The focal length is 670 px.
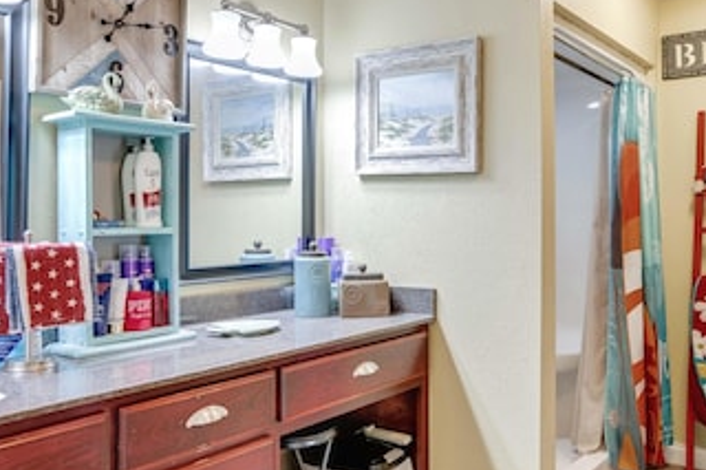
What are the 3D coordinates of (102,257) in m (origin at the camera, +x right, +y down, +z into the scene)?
(-0.75, 0.07, 2.09)

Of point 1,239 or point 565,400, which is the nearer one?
point 1,239

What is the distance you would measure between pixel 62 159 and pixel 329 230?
109 centimetres

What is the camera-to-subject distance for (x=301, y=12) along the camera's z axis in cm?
269

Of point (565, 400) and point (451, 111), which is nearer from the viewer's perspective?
point (451, 111)

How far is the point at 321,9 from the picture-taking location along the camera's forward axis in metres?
2.77

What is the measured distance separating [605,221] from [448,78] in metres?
1.17

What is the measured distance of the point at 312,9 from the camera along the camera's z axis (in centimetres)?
273

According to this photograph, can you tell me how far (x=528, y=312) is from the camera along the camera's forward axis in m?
2.20

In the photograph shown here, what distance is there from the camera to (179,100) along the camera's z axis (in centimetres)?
226

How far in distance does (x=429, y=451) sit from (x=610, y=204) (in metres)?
1.42

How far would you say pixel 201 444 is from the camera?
1647 millimetres

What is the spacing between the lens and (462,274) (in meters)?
2.36

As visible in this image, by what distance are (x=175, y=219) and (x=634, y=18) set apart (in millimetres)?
2309

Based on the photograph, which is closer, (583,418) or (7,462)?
(7,462)

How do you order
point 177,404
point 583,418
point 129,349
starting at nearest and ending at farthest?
point 177,404 → point 129,349 → point 583,418

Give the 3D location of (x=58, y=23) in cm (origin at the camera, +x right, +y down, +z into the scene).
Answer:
(-81, -59, 195)

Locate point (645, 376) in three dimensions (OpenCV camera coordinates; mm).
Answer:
(1411, 680, 3124)

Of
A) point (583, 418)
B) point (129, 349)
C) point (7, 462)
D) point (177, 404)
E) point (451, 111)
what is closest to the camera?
point (7, 462)

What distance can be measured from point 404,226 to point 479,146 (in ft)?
1.39

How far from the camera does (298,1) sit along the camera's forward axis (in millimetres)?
2677

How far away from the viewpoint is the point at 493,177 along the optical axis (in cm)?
228

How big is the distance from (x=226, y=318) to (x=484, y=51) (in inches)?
50.9
